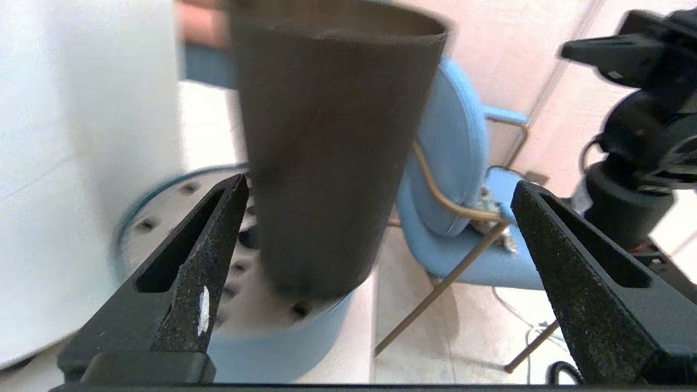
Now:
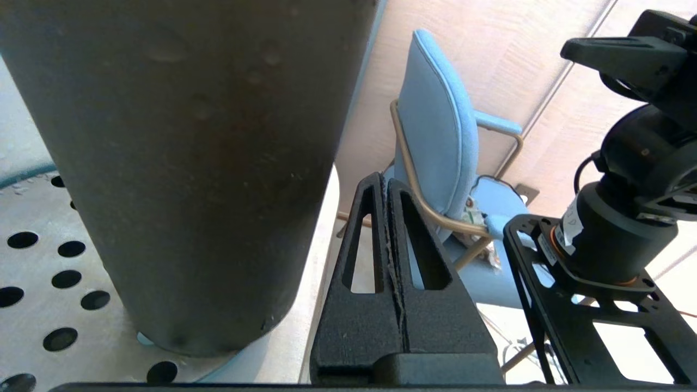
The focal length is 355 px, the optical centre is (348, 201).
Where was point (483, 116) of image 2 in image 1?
[490, 109]
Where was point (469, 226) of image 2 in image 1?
[485, 213]
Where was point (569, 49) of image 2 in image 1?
[564, 51]
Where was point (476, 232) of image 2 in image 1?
[492, 219]
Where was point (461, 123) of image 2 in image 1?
[470, 119]
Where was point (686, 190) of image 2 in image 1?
[680, 162]
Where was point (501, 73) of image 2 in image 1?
[502, 67]
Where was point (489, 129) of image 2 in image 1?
[495, 122]
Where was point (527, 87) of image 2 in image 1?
[529, 78]
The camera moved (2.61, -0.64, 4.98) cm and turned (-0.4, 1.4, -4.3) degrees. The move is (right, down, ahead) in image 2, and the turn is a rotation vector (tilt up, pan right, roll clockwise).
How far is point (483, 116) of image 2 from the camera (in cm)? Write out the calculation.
Match in image 1: (490, 109)
Lens distortion: small
With the camera's turn undone = (490, 109) rotated by (0.4, -1.4, 4.3) degrees = (487, 118)
Disparity in x = 487 - 483 = 4 px, too small to triangulate
Estimated depth ≈ 108.8 cm
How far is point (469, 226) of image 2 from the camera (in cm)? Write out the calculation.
Match in image 1: (485, 213)
Lens distortion: small
With the camera's turn undone = (485, 213) rotated by (0.4, -1.4, 4.3) degrees = (474, 220)
Disparity in y = 220 - 226 = -6 px, too small to triangulate
Estimated depth ≈ 63.3 cm
